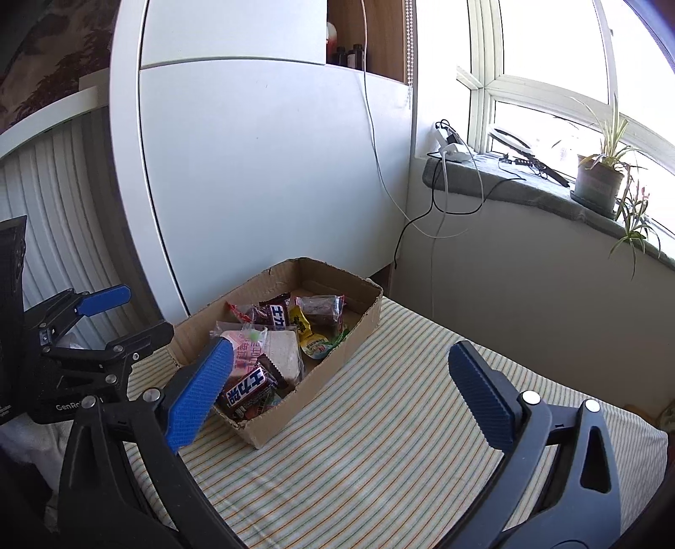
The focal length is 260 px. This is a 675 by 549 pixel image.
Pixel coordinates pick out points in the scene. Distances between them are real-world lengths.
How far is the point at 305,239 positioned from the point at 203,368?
424mm

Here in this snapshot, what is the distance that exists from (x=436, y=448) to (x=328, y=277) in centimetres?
29.1

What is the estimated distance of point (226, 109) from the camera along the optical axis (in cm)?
28.6

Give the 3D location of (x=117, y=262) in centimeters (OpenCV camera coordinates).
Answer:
(-40.0, -0.8, 34.0)

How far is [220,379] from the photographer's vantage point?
91 millimetres

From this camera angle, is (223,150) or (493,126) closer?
(223,150)

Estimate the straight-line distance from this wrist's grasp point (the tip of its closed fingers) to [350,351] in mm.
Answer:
195

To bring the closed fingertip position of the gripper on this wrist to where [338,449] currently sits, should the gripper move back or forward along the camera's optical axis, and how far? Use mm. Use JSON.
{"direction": "forward", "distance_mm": 88}

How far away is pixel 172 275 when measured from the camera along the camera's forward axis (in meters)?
0.321

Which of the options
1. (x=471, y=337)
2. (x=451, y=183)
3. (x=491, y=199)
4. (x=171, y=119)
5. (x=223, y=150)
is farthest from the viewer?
(x=471, y=337)

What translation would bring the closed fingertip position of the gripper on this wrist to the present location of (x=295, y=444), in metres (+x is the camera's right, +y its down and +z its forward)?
(-0.046, 0.144, 0.089)

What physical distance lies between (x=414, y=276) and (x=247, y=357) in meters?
0.581

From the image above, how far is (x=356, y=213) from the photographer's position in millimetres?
577

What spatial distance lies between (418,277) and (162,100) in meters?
0.726

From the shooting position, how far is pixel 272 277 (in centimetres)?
39.9

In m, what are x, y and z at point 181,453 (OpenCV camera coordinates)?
(-0.169, 0.200, 0.185)

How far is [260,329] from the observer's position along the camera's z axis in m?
0.308

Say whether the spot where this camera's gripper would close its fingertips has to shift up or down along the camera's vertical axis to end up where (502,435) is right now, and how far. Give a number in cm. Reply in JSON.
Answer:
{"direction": "down", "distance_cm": 1.8}

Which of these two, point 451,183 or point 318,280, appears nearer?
point 318,280

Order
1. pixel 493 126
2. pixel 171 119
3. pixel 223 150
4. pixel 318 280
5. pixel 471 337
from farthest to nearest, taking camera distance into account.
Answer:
pixel 493 126 > pixel 471 337 > pixel 318 280 > pixel 223 150 > pixel 171 119

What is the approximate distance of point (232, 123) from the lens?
11.87 inches

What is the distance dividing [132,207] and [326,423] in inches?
13.45

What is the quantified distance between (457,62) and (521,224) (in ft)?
2.173

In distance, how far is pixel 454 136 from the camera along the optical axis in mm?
610

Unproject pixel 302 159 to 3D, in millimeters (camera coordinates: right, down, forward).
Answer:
(-64, -185, 416)

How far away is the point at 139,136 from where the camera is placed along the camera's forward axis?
212mm

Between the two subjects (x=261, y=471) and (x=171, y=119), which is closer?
(x=261, y=471)
